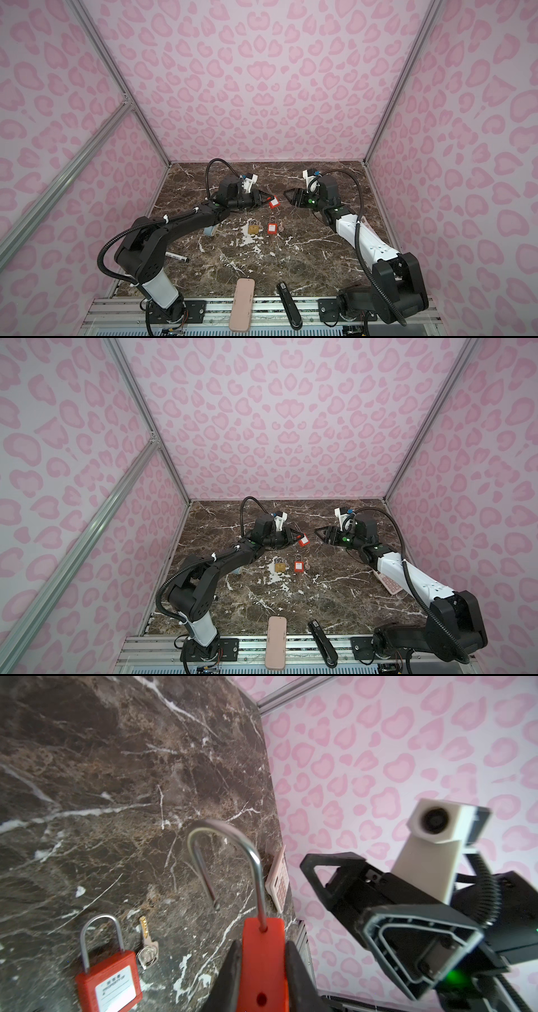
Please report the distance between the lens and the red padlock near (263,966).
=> 3.3 in
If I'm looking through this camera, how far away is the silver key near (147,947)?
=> 8.2 in
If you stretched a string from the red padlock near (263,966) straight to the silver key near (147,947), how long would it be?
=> 7.4 in
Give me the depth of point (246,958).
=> 3.4 in
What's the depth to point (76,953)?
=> 6.4 in
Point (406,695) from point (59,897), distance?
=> 29.6 in
